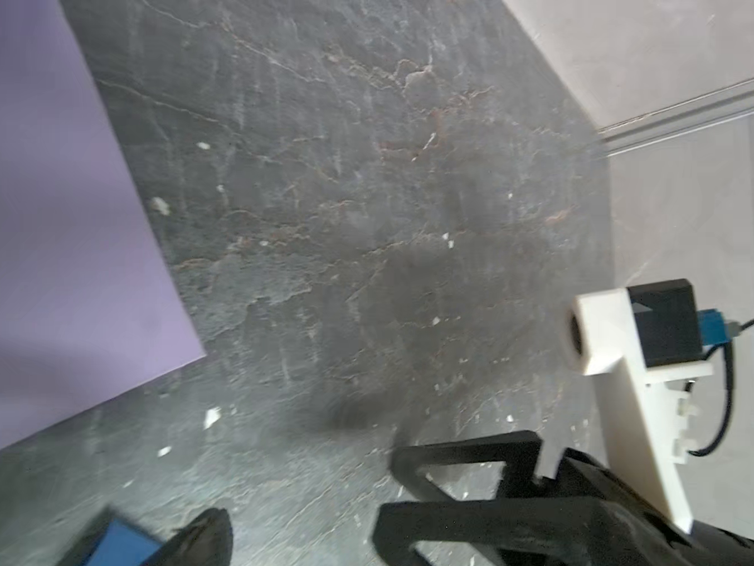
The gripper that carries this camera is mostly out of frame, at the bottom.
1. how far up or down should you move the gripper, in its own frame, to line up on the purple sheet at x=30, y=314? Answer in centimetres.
up 4.5
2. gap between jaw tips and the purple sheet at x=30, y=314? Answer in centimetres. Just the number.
11.3
